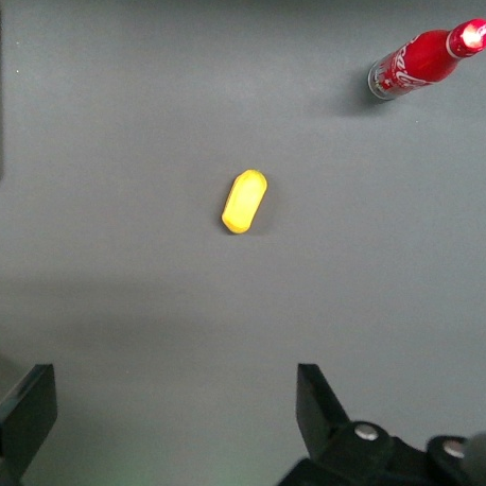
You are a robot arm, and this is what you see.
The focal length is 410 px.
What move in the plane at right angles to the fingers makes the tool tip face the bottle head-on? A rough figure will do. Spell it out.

Twenty-three centimetres to the right, nineteen centimetres up

